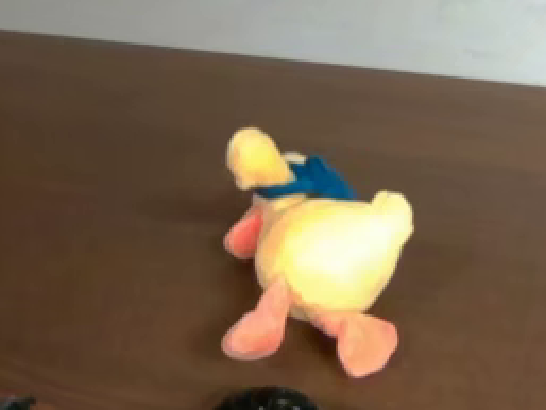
- Can you tell me which is farther away, pixel 117,32 or pixel 379,20?
- pixel 117,32
- Tell me the distance from the viewpoint to pixel 377,60. Use centimeters. Round it. Say it as you would aloud.
- sixty-two centimetres
- Find the distance between pixel 245,279 and the camera. Use centimeters. Round it. Say it as you would aloud.
- thirty-nine centimetres
- How far does pixel 302,202 lie from the point of view of this shot? Use centimeters. Round it. Say it as you would aloud.
- thirty-four centimetres
